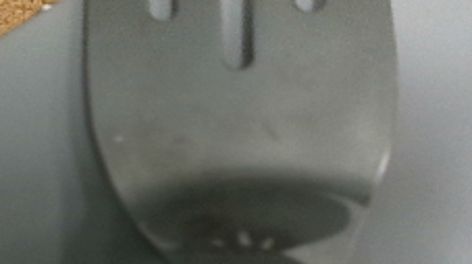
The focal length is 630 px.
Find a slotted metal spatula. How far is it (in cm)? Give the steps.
Location: (244, 82)
Edges: (105, 160), (385, 160)
Size in pixels = 385 − 105 = 280 px
Physical size ≈ 3.7 cm
Distance = focal length × physical size / size in pixels = 630 × 3.7 / 280 = 8.3 cm
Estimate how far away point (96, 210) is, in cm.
8.9
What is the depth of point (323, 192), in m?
0.083
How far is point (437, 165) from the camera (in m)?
0.088
